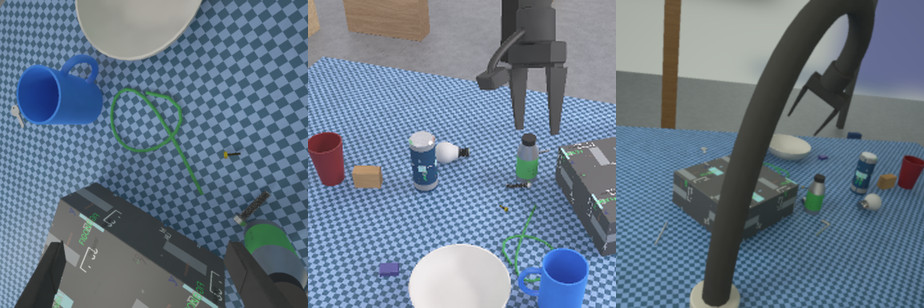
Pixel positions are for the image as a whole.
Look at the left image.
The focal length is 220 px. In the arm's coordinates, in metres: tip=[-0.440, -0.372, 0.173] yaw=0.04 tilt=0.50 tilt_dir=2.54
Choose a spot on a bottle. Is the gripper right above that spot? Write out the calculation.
Bottle: at (277, 259)
Where the gripper would land: (193, 171)
Offset right in the image ≈ 0.089 m
Offset up in the image ≈ -0.060 m
Image right, in the arm's axes = (cos(yaw), sin(yaw)) = (cos(0.04), sin(0.04)) = (0.999, 0.040)
Image up, in the arm's axes = (-sin(yaw), cos(yaw)) = (-0.040, 0.999)
Move = offset right · image right + offset up · image up = 0.089 · (0.999, 0.040) + (-0.060) · (-0.040, 0.999) = (0.091, -0.056) m
New position = tip + move = (-0.440, -0.372) + (0.091, -0.056) = (-0.349, -0.428) m
Distance to move = √(0.091² + (-0.056)²) = 0.107 m
Lined up (within 0.02 m)? 0.107 ≥ 0.02, so no
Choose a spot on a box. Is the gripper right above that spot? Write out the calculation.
Box: at (129, 257)
Where the gripper would land: (193, 171)
Offset right in the image ≈ -0.061 m
Offset up in the image ≈ -0.092 m
Image right, in the arm's axes = (cos(yaw), sin(yaw)) = (cos(0.04), sin(0.04)) = (0.999, 0.040)
Image up, in the arm's axes = (-sin(yaw), cos(yaw)) = (-0.040, 0.999)
Move = offset right · image right + offset up · image up = -0.061 · (0.999, 0.040) + (-0.092) · (-0.040, 0.999) = (-0.057, -0.094) m
New position = tip + move = (-0.440, -0.372) + (-0.057, -0.094) = (-0.497, -0.466) m
Distance to move = √((-0.057)² + (-0.094)²) = 0.110 m
Lined up (within 0.02 m)? 0.110 ≥ 0.02, so no
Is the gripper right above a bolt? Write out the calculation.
Bolt: at (227, 154)
Where the gripper would land: (193, 171)
Offset right in the image ≈ 0.041 m
Offset up in the image ≈ 0.026 m
Image right, in the arm's axes = (cos(yaw), sin(yaw)) = (cos(0.04), sin(0.04)) = (0.999, 0.040)
Image up, in the arm's axes = (-sin(yaw), cos(yaw)) = (-0.040, 0.999)
Move = offset right · image right + offset up · image up = 0.041 · (0.999, 0.040) + 0.026 · (-0.040, 0.999) = (0.040, 0.028) m
New position = tip + move = (-0.440, -0.372) + (0.040, 0.028) = (-0.400, -0.344) m
Distance to move = √(0.040² + 0.028²) = 0.049 m
Lined up (within 0.02 m)? 0.049 ≥ 0.02, so no
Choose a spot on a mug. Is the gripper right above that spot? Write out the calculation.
Mug: at (72, 94)
Where the gripper would land: (193, 171)
Offset right in the image ≈ -0.147 m
Offset up in the image ≈ 0.103 m
Image right, in the arm's axes = (cos(yaw), sin(yaw)) = (cos(0.04), sin(0.04)) = (0.999, 0.040)
Image up, in the arm's axes = (-sin(yaw), cos(yaw)) = (-0.040, 0.999)
Move = offset right · image right + offset up · image up = -0.147 · (0.999, 0.040) + 0.103 · (-0.040, 0.999) = (-0.151, 0.097) m
New position = tip + move = (-0.440, -0.372) + (-0.151, 0.097) = (-0.591, -0.275) m
Distance to move = √((-0.151)² + 0.097²) = 0.179 m
Lined up (within 0.02 m)? 0.179 ≥ 0.02, so no
